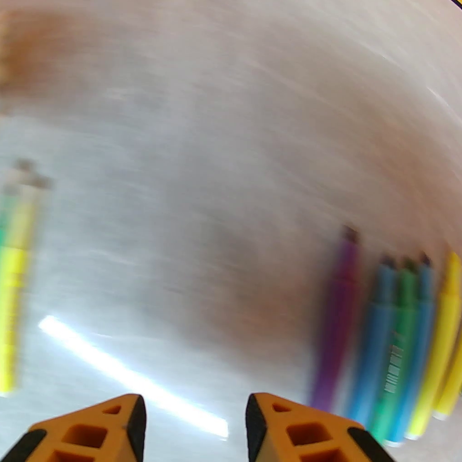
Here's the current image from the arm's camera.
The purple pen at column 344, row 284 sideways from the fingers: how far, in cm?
7.7 centimeters to the right

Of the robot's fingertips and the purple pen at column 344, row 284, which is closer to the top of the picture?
The purple pen at column 344, row 284

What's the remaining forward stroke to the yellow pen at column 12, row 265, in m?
Roughly 0.069 meters

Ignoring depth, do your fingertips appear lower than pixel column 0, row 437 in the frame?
No

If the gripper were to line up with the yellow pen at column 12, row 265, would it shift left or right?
Left

